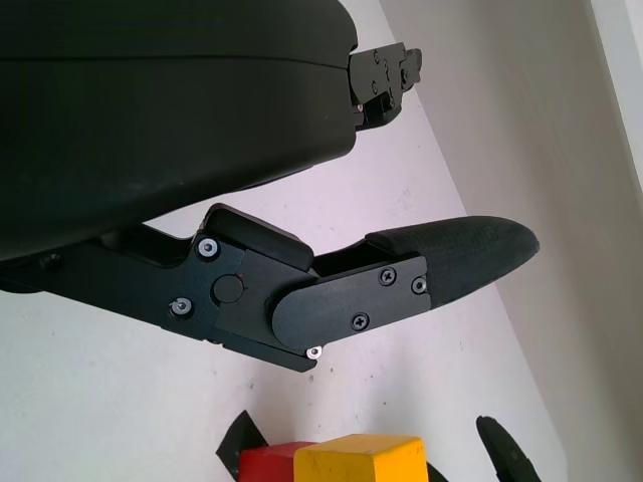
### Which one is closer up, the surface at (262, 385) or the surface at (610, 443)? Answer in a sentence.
In this photo, of the surface at (262, 385) and the surface at (610, 443), the one closer to the camera is the surface at (262, 385).

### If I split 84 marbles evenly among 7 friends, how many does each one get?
Each friend gets 12 marbles, since 84 divided by 7 is 12.

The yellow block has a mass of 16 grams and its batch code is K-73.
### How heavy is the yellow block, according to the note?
16 grams

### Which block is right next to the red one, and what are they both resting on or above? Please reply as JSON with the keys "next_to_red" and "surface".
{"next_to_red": "yellow-orange block", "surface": "white surface"}

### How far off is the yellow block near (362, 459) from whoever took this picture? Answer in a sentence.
In this image, the depth of the yellow block near (362, 459) is roughly 0.169 metres.

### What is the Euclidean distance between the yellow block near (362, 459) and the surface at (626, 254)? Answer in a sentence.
The vector from the yellow block near (362, 459) to the surface at (626, 254) has a length of 0.549 metres.

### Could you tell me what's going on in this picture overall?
A black robotic hand with jointed, screwed-together fingers reaches across the view above a pale surface. At the bottom edge, a red block and a yellow-orange block sit side by side, partly cut off by the frame.

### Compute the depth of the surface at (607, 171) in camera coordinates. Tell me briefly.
The camera depth at the surface at (607, 171) is 0.486 metres.

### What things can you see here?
I can see black mechanical fingers with screws, a red block, a yellow-orange block and a white surface.

